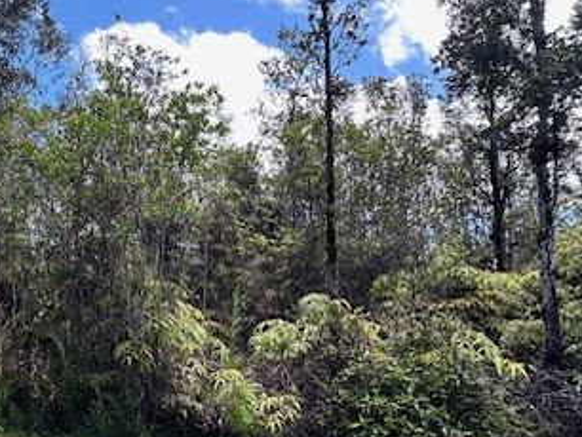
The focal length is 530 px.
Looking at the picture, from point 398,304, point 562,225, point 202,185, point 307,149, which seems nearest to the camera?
point 202,185

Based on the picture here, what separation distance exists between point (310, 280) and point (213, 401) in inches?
229

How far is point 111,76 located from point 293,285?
5966mm

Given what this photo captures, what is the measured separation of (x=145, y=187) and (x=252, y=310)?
4.33 m

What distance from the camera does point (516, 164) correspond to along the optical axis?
784 centimetres

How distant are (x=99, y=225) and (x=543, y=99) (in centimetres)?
448

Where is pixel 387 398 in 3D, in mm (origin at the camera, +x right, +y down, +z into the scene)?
(734, 1484, 4510)

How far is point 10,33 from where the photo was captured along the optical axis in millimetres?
9320

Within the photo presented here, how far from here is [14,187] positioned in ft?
17.3

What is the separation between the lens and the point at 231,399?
438cm

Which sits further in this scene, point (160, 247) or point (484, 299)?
point (484, 299)

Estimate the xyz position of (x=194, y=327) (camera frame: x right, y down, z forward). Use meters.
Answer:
(-0.90, 1.00, 4.70)

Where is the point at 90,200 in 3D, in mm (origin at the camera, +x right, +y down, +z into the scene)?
(-1859, -170, 4618)

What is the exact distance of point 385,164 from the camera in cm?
1118

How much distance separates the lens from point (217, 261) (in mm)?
8795

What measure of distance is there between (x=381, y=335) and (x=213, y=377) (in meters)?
1.79

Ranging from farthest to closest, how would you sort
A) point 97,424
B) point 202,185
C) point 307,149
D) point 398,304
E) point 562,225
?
point 307,149
point 562,225
point 398,304
point 202,185
point 97,424

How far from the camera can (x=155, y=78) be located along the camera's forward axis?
5262 mm

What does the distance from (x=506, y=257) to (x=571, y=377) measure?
364 inches

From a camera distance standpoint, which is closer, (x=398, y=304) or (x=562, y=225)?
(x=398, y=304)

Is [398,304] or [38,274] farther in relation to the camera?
[398,304]

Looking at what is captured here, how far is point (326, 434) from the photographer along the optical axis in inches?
175

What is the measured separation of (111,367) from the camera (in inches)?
176
